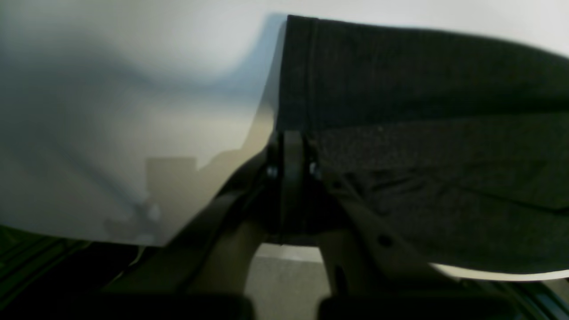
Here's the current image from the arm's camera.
**Question:** How far away does pixel [193, 26] sit from the point where this was shot? Measure in m. Roughly is fine.
**Answer:** 0.21 meters

**Question:** please estimate depth for pixel [520, 71]
Measure in m. Roughly is fine.
**Answer:** 0.21 meters

**Question:** distance from camera to pixel [430, 154]? Measure in m. Roughly is fine.
**Answer:** 0.21 meters

**Question:** Taking 0.1 meters as the threshold, is pixel [553, 150] beyond it from the camera? Answer yes or no.
**Answer:** yes

**Question:** Say whether pixel [161, 198] is located less than 0.31 meters from the camera that shot this. Answer yes or no.
**Answer:** yes

**Question:** What distance is pixel [466, 101] from the camera at? Measure in m. Roughly is fine.
**Answer:** 0.21 meters

